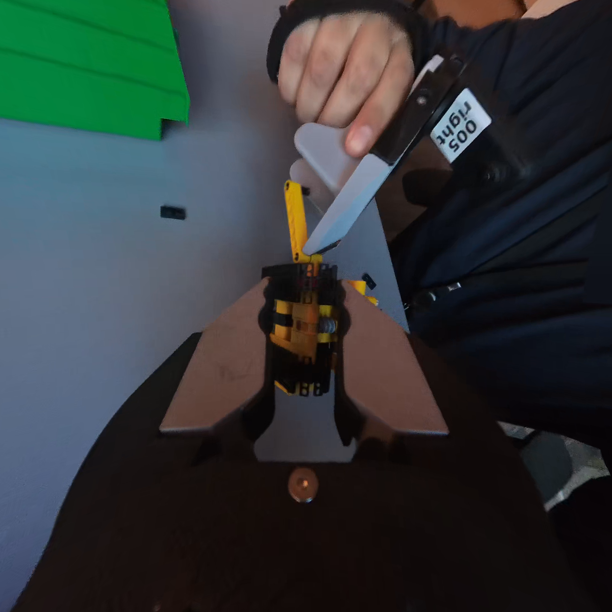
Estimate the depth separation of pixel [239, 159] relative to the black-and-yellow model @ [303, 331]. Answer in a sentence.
The depth of pixel [239, 159] exceeds that of the black-and-yellow model @ [303, 331] by 11 cm.
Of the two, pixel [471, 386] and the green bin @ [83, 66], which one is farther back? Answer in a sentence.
Between pixel [471, 386] and the green bin @ [83, 66], the more distant from the lens is pixel [471, 386].
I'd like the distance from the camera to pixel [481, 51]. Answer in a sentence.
From where the picture was taken, pixel [481, 51] is about 29 cm away.
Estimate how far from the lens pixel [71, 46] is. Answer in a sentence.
From the look of it, pixel [71, 46] is 14 cm from the camera.
